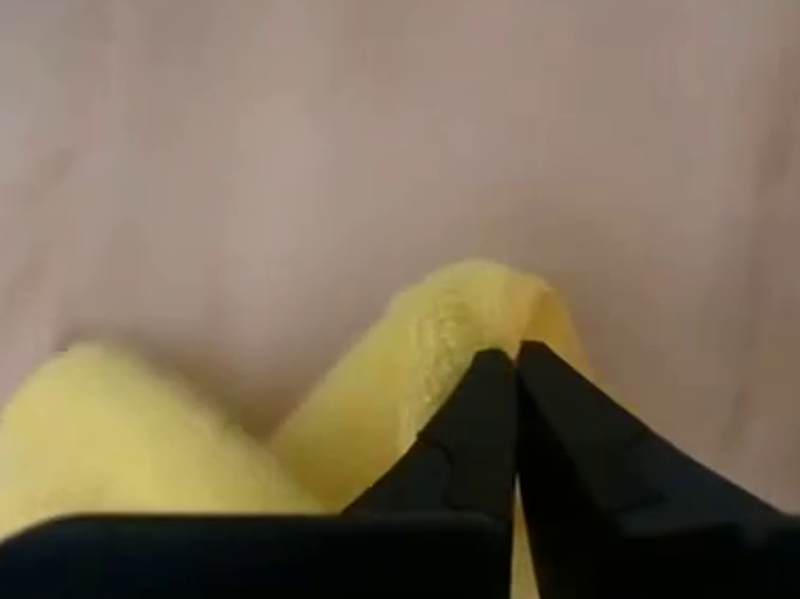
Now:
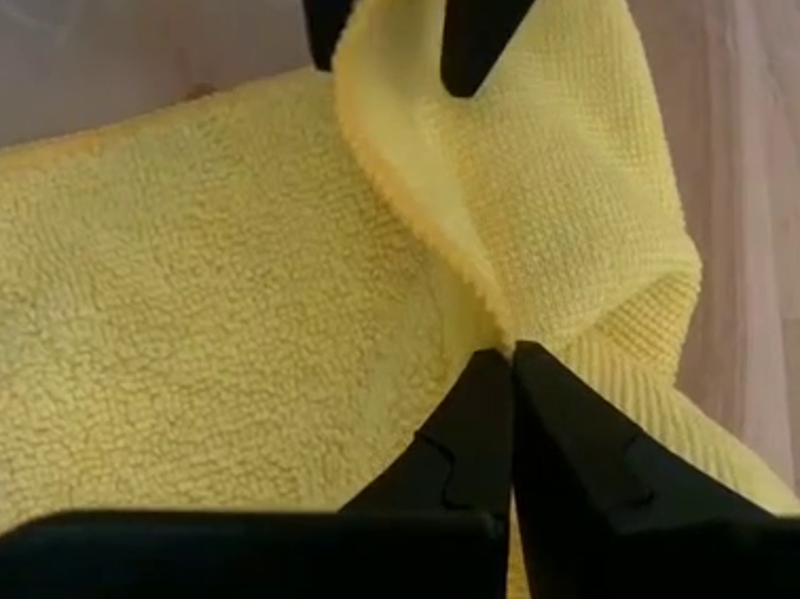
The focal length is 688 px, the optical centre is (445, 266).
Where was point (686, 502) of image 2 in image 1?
on the gripper
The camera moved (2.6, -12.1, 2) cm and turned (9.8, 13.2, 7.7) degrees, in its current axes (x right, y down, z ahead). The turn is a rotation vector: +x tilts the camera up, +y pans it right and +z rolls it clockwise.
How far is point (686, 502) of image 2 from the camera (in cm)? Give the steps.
Match in image 1: it moves with the camera, so can't triangulate
Depth ≈ 6.0 cm
